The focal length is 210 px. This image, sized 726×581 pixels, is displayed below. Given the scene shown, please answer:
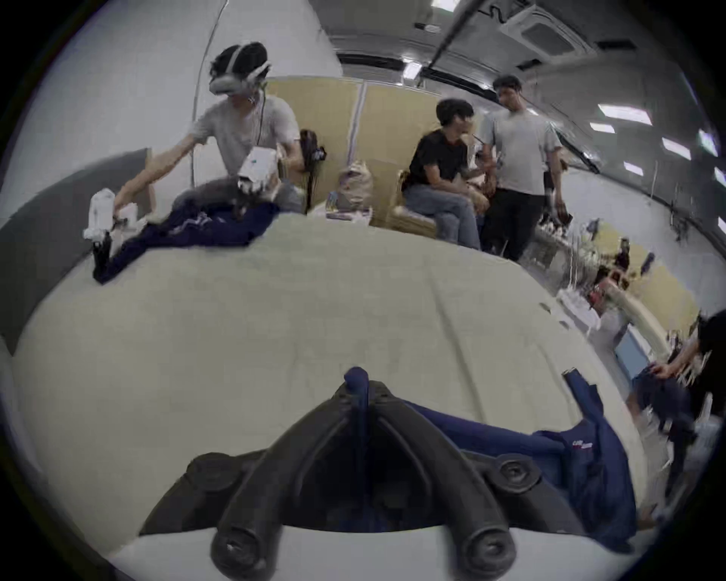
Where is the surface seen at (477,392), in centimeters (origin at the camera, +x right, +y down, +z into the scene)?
(19.0, 16.7, 29.9)

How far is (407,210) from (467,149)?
67.3cm

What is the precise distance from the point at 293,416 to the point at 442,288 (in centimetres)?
46.3

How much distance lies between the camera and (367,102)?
127.0 centimetres

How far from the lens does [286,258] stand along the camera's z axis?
1.802ft

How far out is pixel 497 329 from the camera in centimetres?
44.1

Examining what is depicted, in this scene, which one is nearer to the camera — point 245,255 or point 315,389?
point 315,389

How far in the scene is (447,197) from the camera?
43.54 inches

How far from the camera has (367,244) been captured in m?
0.701

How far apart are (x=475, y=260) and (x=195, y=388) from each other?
3.072 ft

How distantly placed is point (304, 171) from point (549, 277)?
128.76 inches

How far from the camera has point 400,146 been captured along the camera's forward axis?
1477 mm

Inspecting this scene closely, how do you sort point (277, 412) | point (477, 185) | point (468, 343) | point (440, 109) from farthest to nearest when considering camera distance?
point (477, 185) > point (440, 109) > point (468, 343) > point (277, 412)

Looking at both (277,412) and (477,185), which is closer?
(277,412)

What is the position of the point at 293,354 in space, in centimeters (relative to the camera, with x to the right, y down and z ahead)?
(-11.0, 9.8, 31.7)

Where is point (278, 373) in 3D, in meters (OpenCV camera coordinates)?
(-0.123, 0.120, 0.285)

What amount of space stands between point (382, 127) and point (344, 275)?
156.2 centimetres

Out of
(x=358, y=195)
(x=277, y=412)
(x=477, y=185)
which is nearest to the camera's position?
(x=277, y=412)

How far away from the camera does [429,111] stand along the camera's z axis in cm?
126.2

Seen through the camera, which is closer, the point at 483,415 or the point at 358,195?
the point at 483,415

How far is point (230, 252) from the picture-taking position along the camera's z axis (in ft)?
1.747

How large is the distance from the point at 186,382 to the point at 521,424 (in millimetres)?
529

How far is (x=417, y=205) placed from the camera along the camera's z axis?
51.24 inches
